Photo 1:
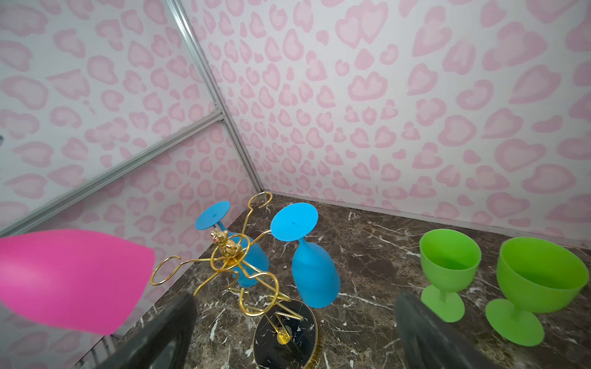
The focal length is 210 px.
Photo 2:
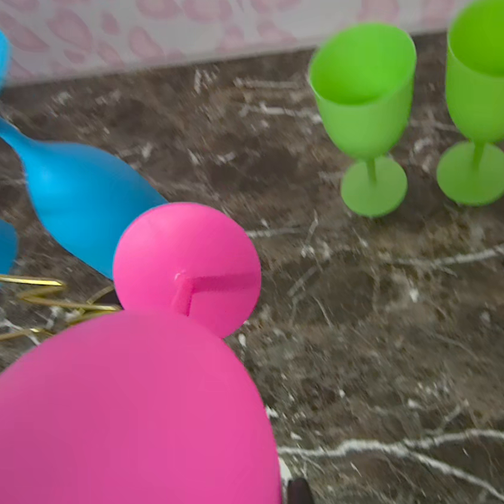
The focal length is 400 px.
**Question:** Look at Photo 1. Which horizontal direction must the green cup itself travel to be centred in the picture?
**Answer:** left

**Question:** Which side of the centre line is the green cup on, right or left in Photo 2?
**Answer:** right

